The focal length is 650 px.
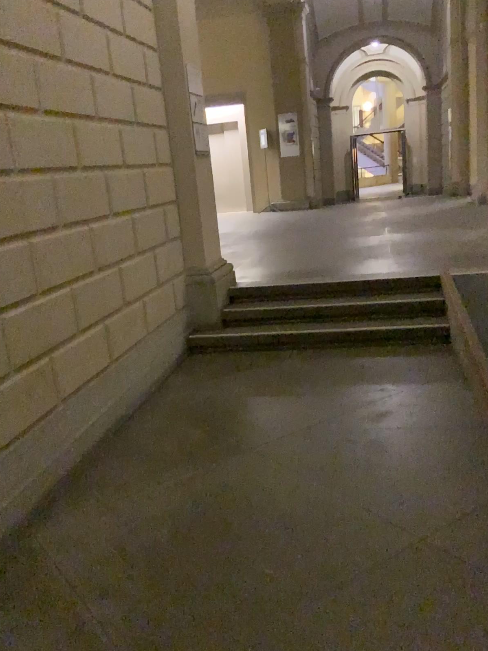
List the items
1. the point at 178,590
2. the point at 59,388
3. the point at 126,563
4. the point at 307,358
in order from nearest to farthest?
the point at 178,590 → the point at 126,563 → the point at 59,388 → the point at 307,358

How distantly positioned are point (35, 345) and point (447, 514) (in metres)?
1.93

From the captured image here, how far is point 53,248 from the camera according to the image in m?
3.18

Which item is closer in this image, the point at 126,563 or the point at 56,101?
the point at 126,563

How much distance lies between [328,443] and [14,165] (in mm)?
2004

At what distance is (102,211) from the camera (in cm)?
378

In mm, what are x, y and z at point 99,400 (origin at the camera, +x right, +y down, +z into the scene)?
(-805, 420, 3620)

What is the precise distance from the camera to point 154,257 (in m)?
4.66

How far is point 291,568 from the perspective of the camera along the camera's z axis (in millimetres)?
2308

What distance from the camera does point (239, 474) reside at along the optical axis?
10.1 ft

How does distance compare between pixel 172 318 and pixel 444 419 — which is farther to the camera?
pixel 172 318

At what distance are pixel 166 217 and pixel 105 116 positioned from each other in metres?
1.20

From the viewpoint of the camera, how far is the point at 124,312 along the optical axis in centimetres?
405

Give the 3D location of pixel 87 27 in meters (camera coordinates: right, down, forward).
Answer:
(-0.89, -1.69, 3.72)

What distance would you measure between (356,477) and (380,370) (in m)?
1.55

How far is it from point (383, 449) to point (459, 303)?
1735 millimetres

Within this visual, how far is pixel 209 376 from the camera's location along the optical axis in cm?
460

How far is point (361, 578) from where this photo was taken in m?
2.22

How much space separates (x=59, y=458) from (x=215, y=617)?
135 cm

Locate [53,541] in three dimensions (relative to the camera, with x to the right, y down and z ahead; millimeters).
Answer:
(-775, 878, 2642)

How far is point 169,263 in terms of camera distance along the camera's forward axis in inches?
197

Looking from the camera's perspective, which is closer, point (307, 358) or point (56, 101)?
point (56, 101)

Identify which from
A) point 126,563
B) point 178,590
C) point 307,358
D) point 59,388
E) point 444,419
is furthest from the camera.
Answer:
point 307,358
